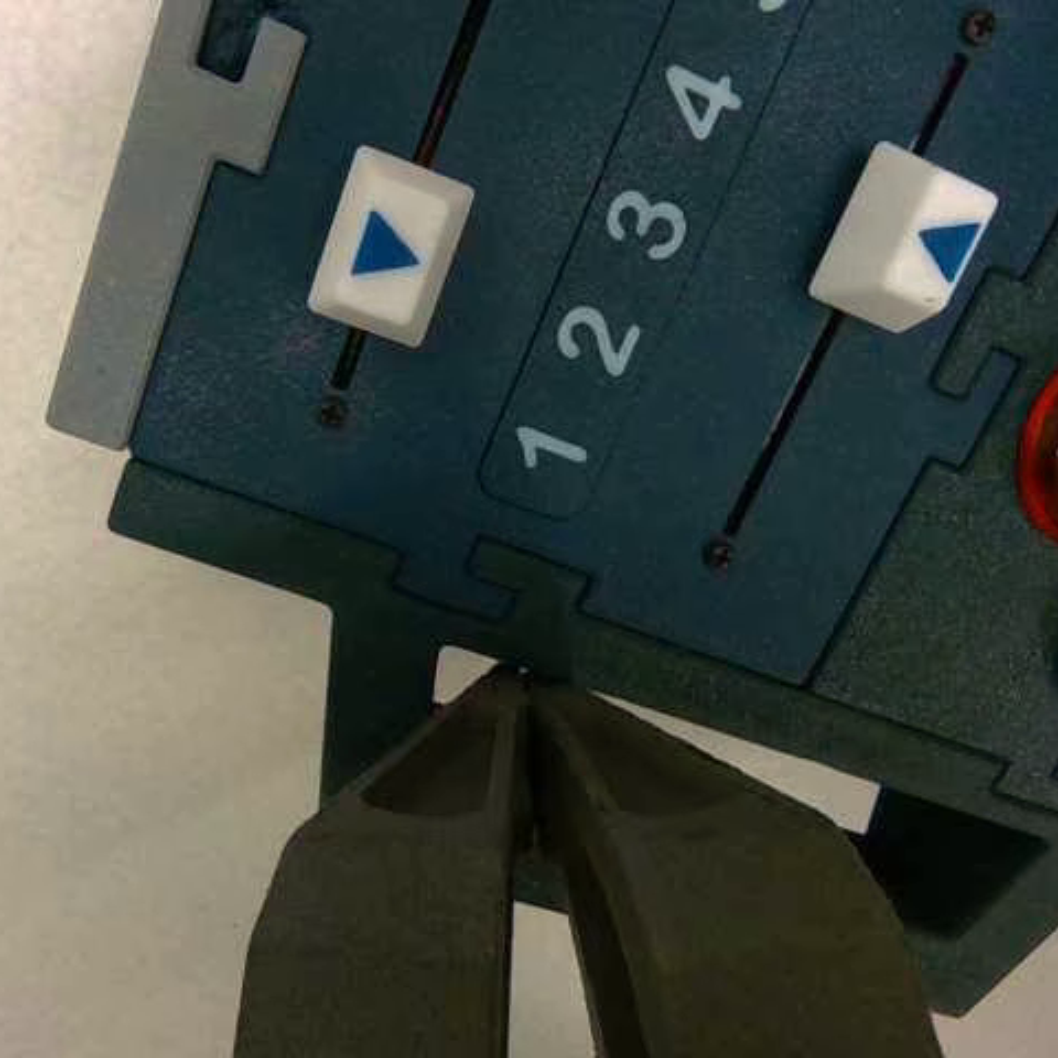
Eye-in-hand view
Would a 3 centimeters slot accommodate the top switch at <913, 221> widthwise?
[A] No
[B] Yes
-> B
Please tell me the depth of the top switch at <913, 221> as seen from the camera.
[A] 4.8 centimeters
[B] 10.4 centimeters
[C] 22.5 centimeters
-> B
